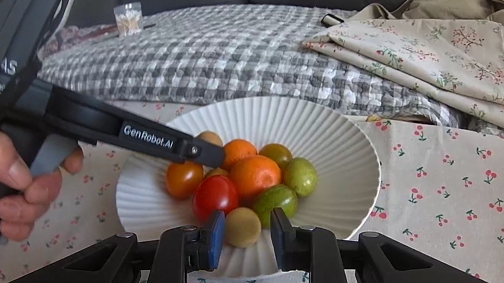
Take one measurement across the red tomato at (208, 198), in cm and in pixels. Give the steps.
Real size ≈ 3.4 cm
Endpoints: (191, 204), (236, 190)
Size in the image = sqrt((236 - 191)^2 + (204 - 190)^2) = 47 px
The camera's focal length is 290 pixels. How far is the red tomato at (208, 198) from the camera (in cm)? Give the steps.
Depth = focal length * real size / size in the image = 290 * 3.4 / 47 = 21.0 cm
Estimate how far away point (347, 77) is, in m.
0.34
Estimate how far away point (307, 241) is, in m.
0.10
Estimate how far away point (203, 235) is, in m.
0.10
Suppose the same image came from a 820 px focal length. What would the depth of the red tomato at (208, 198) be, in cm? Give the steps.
Depth = focal length * real size / size in the image = 820 * 3.4 / 47 = 59.3 cm
